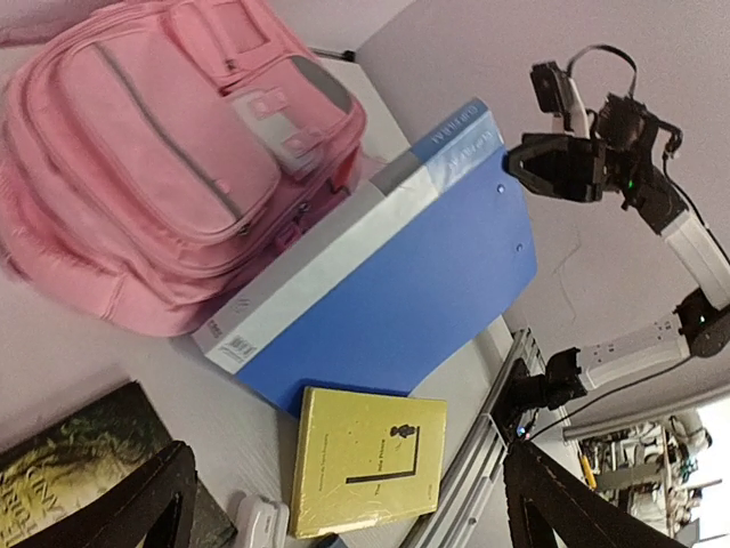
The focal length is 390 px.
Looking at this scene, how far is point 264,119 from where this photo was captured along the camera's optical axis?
385 millimetres

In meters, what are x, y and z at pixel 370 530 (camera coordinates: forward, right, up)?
(0.360, 0.017, -0.289)

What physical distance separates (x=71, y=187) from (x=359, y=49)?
30.71 inches

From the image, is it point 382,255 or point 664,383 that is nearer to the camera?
point 382,255

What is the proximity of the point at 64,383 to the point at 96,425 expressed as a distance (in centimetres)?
4.1

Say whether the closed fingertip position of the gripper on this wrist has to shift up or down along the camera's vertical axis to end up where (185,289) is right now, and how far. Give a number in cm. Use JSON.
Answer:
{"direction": "up", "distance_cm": 3.4}

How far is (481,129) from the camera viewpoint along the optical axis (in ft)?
1.03

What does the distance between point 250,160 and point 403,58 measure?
0.59 m

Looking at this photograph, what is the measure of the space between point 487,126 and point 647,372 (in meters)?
0.70

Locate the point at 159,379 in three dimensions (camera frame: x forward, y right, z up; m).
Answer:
(0.284, -0.162, -0.093)

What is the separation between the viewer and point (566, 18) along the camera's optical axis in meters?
0.56

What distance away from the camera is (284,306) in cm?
30.1

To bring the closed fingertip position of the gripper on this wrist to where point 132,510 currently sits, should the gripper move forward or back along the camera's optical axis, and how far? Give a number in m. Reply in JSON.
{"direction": "back", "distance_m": 0.036}

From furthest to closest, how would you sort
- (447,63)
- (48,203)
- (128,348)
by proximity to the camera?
(447,63) → (128,348) → (48,203)

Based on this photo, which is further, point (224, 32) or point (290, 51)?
point (290, 51)

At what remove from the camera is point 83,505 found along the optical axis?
0.625ft

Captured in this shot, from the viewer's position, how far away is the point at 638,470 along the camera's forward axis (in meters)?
2.06

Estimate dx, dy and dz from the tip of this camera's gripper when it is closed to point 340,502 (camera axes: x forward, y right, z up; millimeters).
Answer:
(240, -15, -180)

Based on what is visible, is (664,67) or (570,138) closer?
(570,138)

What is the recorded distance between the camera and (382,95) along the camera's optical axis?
82.4 centimetres

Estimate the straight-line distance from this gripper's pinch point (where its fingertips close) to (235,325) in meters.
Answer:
0.21

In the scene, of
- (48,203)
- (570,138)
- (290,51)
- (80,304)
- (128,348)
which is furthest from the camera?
(290,51)

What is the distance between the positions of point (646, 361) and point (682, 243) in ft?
0.70

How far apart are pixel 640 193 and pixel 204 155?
1.511 ft

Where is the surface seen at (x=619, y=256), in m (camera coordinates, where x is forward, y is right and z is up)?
(0.647, 0.524, 0.021)

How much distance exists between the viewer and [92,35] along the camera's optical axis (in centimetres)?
24.5

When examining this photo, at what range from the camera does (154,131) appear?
0.28 m
